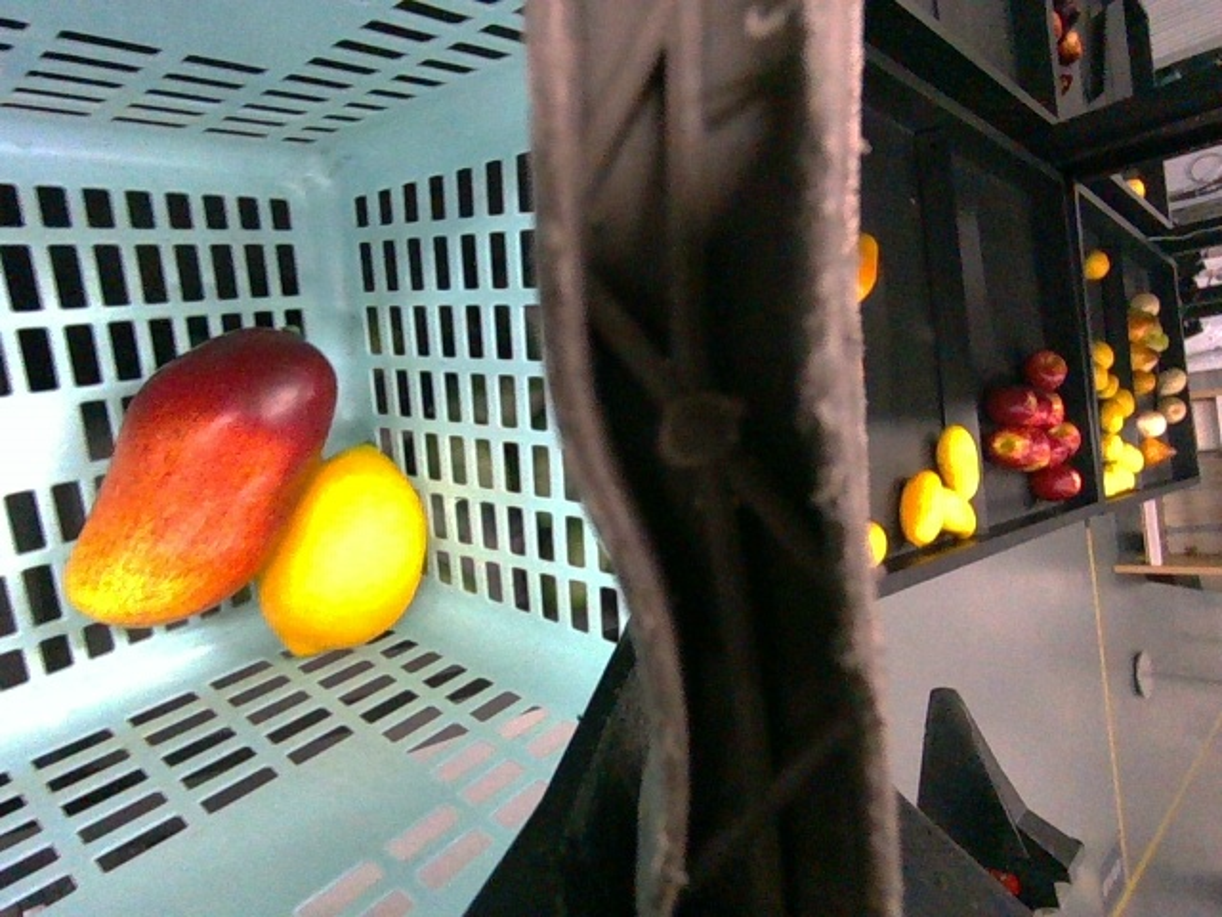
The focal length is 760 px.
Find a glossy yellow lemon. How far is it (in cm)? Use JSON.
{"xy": [342, 551], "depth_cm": 29.7}
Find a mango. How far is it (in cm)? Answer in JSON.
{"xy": [201, 480], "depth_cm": 24.1}
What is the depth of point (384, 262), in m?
0.33
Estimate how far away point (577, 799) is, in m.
0.07
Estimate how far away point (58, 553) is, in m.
0.26
